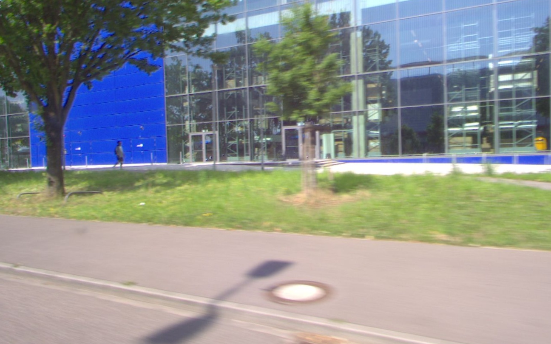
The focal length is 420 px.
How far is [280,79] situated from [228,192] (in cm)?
354

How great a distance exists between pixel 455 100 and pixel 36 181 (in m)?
22.1

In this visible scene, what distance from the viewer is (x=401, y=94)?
25245mm

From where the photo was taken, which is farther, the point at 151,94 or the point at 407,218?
the point at 151,94

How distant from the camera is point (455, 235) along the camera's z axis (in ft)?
21.9

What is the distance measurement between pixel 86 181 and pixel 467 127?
20.0 m

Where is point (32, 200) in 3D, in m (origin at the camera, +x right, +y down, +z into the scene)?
(-8.31, 0.93, 14.64)

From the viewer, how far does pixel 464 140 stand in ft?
77.7

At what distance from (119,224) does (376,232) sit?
5.67 meters

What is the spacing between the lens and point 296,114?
34.2 ft

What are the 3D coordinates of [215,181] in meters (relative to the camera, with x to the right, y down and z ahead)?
(-1.94, 0.30, 13.79)

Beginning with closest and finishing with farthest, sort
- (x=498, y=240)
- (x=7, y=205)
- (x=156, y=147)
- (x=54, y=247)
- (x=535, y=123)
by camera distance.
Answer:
1. (x=498, y=240)
2. (x=54, y=247)
3. (x=7, y=205)
4. (x=535, y=123)
5. (x=156, y=147)

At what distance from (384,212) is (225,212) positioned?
11.2 feet

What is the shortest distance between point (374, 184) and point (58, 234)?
26.1 ft

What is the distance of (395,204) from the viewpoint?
9152mm

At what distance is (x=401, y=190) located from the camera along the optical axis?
426 inches

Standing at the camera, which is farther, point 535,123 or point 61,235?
point 535,123

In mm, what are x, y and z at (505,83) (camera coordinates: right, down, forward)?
(12731, -4686, 22619)

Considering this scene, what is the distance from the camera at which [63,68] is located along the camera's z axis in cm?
1731

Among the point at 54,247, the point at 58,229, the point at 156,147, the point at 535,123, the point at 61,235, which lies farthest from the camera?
the point at 156,147

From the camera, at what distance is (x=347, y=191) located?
1198 centimetres

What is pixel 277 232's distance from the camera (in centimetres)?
778

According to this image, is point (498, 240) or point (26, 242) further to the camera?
point (26, 242)
